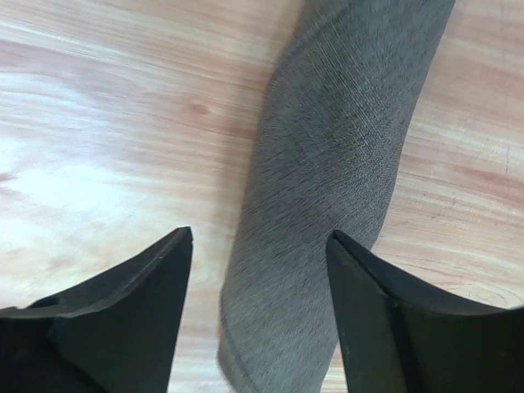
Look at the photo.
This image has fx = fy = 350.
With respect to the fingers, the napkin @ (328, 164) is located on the right.
